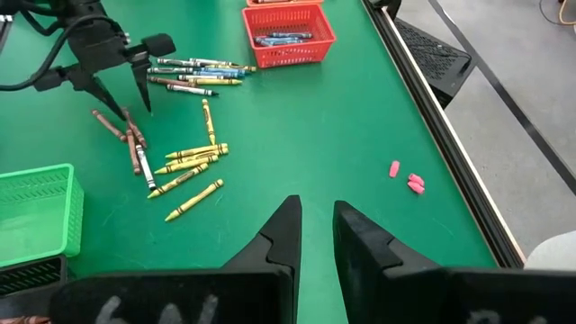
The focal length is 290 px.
How far is the yellow crayon seen at column 219, row 183 laterally from where the fingertips are? Round it. Tell me briefly. -> That's 5 inches to the left.
From this vantage point, how far off is the yellow crayon seen at column 219, row 183? Round it. Tell me briefly. -> The yellow crayon seen at column 219, row 183 sits about 16 inches away.
